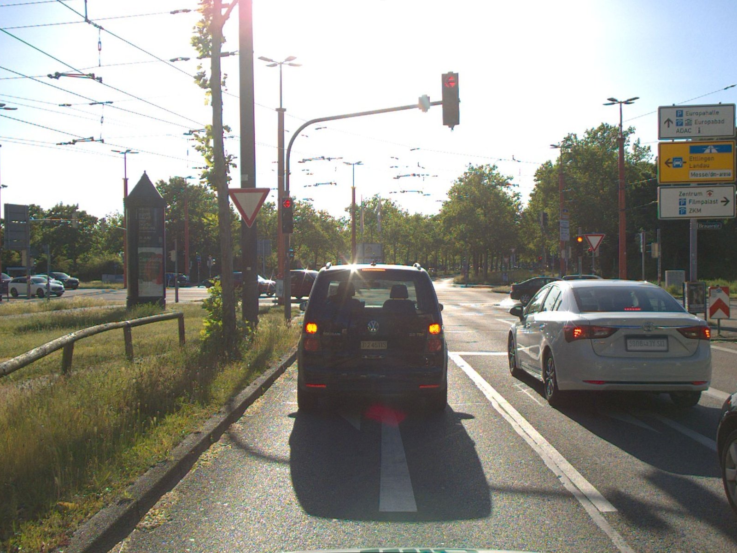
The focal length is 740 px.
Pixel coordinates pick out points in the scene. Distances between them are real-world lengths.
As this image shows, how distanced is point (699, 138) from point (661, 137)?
120 centimetres

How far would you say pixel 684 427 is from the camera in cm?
763

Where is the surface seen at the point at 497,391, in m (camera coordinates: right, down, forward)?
(1.70, 1.44, 9.81)

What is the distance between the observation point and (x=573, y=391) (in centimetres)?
868

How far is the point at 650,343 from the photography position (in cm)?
816

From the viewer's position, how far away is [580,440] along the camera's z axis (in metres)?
7.07

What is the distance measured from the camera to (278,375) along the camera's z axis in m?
10.9

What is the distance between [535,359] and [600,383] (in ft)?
6.97

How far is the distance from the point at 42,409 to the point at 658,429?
5.74 m

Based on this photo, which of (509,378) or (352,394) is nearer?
(352,394)

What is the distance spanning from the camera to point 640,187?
2801 inches

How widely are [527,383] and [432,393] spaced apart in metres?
2.71

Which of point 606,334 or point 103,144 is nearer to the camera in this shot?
point 606,334

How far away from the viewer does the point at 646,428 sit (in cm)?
754

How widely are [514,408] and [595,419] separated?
0.95m

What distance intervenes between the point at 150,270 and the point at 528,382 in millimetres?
22104

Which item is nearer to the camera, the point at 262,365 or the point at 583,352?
the point at 583,352

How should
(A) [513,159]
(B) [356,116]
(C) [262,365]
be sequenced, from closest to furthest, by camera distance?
(C) [262,365] → (B) [356,116] → (A) [513,159]

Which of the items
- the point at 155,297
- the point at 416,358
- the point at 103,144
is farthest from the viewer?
the point at 155,297

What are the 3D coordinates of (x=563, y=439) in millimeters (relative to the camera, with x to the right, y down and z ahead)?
(1832, 1461, 6973)

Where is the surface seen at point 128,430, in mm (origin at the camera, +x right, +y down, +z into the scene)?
(-2061, 1258, 6434)

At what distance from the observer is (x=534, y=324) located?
405 inches

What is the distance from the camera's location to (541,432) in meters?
7.27
